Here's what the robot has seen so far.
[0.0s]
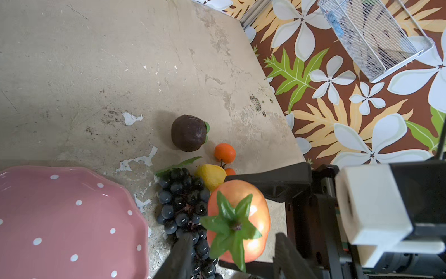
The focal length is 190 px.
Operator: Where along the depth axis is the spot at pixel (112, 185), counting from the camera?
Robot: 23.9 cm
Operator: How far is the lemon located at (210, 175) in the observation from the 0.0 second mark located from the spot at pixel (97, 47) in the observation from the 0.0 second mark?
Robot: 26.9 cm
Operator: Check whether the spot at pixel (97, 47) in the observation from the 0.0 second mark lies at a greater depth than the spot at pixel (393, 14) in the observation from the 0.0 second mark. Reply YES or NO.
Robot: NO
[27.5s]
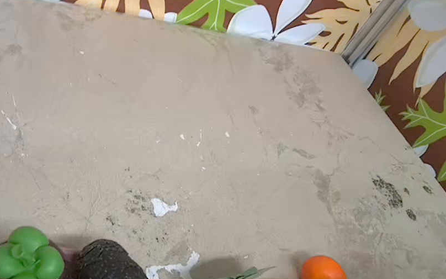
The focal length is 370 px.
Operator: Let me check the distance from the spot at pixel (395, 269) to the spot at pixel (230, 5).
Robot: 48.2 cm
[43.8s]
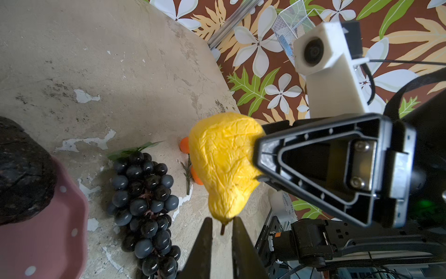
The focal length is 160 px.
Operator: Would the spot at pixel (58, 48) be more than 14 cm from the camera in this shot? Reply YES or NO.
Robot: YES
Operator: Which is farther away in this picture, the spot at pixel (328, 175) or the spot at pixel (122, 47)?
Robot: the spot at pixel (122, 47)
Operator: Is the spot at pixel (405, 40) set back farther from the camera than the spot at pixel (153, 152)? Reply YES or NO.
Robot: YES
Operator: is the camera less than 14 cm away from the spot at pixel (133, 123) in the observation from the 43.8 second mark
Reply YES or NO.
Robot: NO
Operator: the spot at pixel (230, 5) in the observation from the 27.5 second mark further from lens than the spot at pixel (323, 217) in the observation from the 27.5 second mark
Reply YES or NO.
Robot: YES
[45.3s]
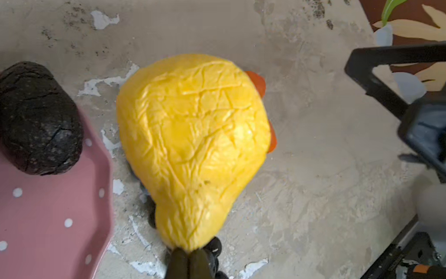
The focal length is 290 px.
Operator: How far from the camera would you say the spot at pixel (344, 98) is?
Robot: 50.1 cm
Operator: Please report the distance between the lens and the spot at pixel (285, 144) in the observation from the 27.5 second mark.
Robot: 55.8 cm
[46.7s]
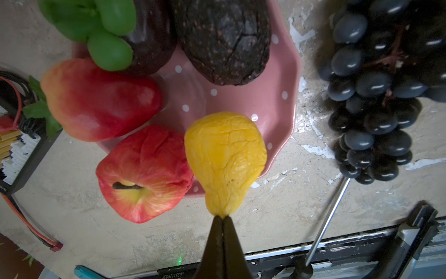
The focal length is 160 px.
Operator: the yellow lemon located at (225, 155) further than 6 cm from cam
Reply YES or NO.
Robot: YES
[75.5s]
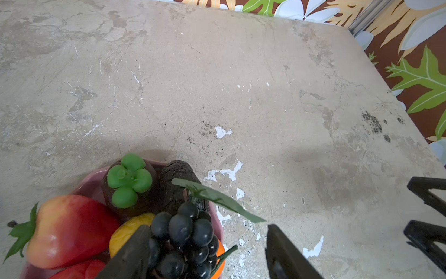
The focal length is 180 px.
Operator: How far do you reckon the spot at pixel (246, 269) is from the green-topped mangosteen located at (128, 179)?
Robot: 18.4 cm
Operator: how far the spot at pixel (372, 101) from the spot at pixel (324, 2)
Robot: 31.5 cm
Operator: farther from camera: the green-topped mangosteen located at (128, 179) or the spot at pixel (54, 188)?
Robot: the spot at pixel (54, 188)
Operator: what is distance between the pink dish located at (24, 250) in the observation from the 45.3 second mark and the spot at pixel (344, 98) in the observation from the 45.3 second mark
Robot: 47.1 cm
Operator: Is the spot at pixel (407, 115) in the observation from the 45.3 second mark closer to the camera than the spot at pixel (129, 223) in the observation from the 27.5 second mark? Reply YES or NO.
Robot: YES
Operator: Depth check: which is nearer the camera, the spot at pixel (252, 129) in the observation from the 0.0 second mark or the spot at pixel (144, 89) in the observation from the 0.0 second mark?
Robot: the spot at pixel (144, 89) in the observation from the 0.0 second mark
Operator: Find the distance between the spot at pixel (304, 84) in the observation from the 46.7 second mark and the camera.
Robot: 14.6 cm
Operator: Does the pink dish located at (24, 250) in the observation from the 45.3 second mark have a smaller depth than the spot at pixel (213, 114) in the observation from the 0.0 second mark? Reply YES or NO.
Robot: YES
